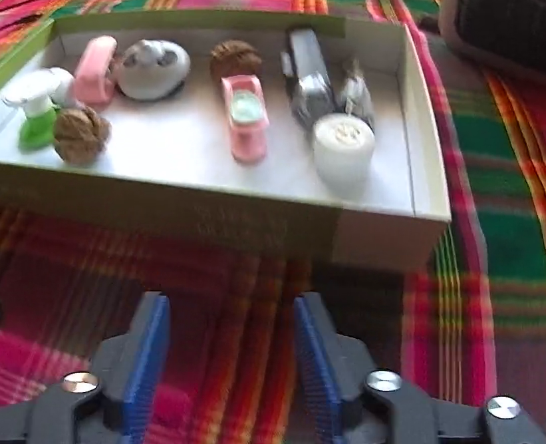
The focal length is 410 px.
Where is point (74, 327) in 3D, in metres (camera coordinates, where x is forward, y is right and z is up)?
(0.140, -0.074, -0.041)

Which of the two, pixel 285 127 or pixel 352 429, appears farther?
pixel 285 127

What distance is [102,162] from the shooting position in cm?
19.2

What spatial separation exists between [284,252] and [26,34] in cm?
33.0

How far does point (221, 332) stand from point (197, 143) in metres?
0.099

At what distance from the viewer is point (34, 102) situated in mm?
182

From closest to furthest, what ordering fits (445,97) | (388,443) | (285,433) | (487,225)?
(388,443)
(285,433)
(487,225)
(445,97)

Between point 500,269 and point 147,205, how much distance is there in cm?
14.8

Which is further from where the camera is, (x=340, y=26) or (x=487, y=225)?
(x=340, y=26)

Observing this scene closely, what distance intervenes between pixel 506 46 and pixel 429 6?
0.429ft

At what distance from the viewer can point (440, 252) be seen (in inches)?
6.40

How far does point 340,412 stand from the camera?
0.074 meters

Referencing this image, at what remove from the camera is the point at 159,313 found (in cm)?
10.4

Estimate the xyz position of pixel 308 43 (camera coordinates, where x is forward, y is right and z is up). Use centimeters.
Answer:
(20.9, 2.1, 9.7)

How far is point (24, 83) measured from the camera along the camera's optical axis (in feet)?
0.604

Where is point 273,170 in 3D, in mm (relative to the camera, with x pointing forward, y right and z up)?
(188, 0, 24)

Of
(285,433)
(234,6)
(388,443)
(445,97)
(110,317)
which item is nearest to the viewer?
(388,443)

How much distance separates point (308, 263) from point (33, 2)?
0.440 m

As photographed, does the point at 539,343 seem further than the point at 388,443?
Yes

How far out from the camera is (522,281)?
15.2cm

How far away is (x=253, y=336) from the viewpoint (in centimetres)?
14.1

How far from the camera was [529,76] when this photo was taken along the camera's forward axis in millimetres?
236

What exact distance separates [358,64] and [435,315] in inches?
5.79
